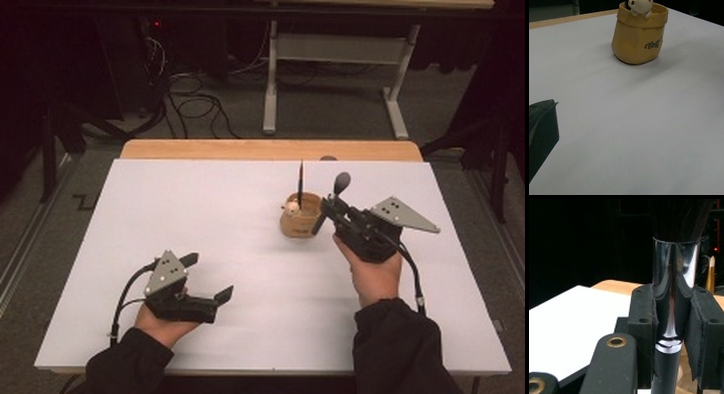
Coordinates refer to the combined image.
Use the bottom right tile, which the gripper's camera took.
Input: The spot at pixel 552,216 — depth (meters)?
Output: 1.291 m
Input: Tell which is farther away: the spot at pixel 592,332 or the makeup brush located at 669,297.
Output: the spot at pixel 592,332
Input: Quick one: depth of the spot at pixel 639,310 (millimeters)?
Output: 85 mm
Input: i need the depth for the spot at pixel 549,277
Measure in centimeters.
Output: 132.1 cm
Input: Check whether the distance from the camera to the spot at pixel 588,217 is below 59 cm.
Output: no
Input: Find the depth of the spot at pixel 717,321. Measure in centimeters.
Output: 7.6 cm
